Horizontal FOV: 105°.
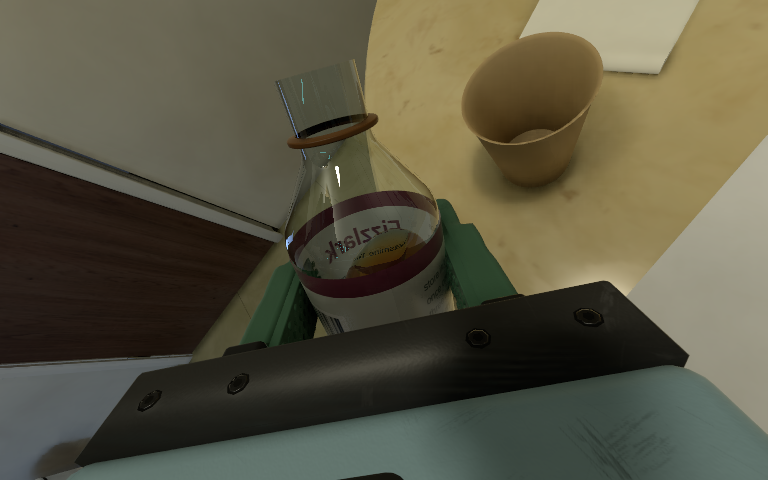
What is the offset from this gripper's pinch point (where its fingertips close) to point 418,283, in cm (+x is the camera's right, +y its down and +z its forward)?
(1.5, 1.8, -5.8)

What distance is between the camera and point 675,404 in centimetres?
4.0

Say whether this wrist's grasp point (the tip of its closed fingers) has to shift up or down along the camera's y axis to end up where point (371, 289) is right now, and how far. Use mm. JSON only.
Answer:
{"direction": "down", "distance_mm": 19}

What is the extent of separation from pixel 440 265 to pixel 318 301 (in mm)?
44

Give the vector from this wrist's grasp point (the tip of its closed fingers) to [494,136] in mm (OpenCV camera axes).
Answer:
(94, -80, 87)

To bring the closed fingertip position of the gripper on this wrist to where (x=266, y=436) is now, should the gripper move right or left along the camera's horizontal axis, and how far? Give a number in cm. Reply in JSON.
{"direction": "left", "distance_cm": 1.6}

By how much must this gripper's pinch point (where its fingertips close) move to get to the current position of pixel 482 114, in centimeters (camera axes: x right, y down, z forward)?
(7.7, -8.8, 6.5)

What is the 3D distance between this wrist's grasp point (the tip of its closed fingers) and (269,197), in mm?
1367

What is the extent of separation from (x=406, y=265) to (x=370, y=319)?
2.2 centimetres

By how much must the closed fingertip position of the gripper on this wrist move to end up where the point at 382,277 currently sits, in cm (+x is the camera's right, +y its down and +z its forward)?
(0.4, 1.6, -6.5)

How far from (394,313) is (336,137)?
56 mm

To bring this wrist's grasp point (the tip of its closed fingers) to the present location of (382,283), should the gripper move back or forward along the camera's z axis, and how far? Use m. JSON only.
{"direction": "back", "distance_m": 0.064}

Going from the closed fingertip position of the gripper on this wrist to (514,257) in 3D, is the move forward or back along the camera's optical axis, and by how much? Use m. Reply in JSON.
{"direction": "forward", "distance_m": 0.082}

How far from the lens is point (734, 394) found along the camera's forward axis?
160mm

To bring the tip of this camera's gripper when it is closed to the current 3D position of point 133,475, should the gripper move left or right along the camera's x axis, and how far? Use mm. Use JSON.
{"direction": "left", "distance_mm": 39}

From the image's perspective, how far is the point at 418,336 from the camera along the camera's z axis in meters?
0.061

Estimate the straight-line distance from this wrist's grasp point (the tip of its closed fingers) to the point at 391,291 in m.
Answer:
0.065

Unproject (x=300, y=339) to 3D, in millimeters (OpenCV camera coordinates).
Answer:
(-29, 34, 101)

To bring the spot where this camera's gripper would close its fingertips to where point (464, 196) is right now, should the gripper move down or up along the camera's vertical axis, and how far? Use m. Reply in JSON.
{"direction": "up", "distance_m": 0.035}

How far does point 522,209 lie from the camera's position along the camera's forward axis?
0.241 m
